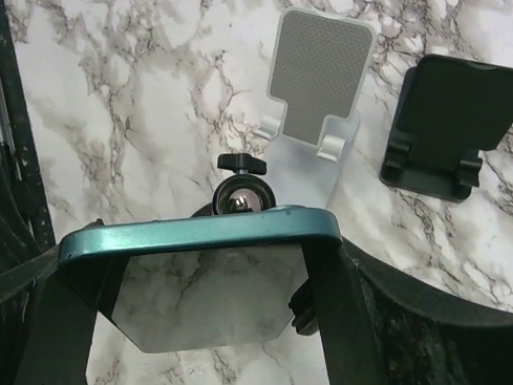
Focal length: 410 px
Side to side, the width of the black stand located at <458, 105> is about 7 cm.
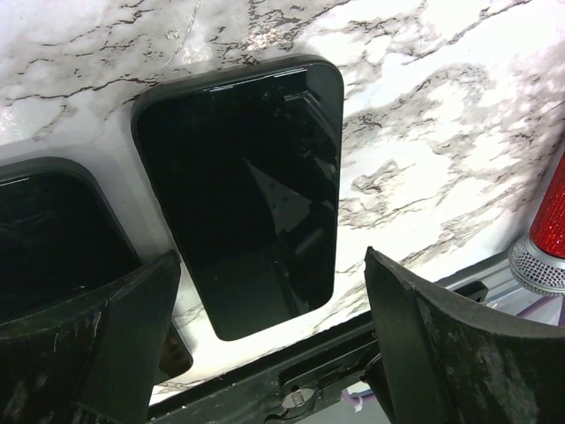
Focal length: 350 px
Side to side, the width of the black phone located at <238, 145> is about 7 cm.
